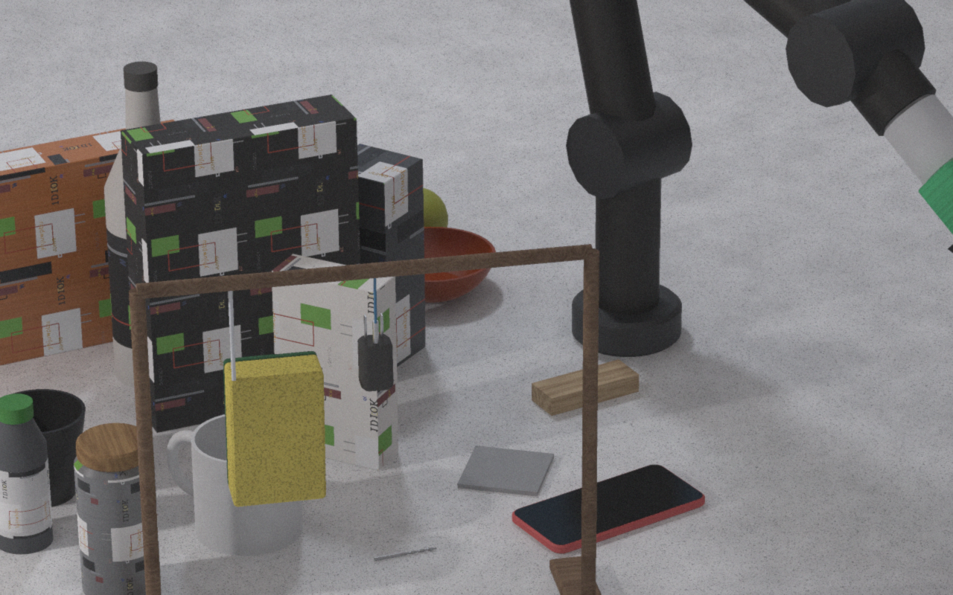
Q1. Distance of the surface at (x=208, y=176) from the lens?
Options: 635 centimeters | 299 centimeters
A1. 299 centimeters

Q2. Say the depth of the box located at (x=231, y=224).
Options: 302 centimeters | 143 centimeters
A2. 302 centimeters

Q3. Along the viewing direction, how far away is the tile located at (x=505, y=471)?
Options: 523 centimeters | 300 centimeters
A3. 300 centimeters

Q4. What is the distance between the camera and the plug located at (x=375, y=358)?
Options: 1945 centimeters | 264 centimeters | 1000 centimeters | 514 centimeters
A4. 264 centimeters

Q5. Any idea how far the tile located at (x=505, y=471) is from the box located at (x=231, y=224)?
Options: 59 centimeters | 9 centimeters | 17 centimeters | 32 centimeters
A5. 32 centimeters

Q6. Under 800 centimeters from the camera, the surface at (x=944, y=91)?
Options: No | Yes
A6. Yes

